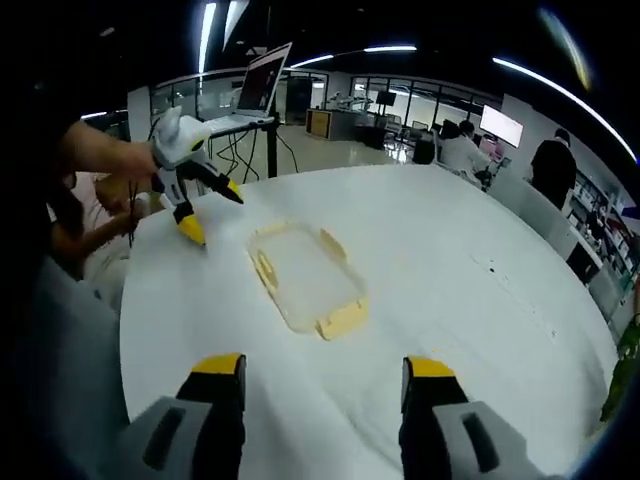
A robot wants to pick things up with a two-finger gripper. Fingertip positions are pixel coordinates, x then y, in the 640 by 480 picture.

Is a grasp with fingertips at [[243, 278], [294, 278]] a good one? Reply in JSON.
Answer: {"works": true}

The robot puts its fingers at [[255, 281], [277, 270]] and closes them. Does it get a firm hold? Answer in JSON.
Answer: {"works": true}

